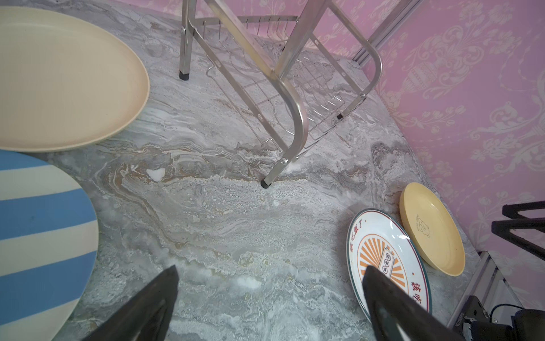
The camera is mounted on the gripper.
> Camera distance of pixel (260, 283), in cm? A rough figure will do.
Around 25 cm.
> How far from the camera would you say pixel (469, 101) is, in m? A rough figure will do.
Around 0.55 m.
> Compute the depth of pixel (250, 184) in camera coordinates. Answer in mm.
Around 309 mm.
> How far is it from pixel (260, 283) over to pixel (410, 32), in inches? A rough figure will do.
Around 33 in.
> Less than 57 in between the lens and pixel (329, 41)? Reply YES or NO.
YES.
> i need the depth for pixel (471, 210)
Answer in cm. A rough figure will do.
Around 58 cm.
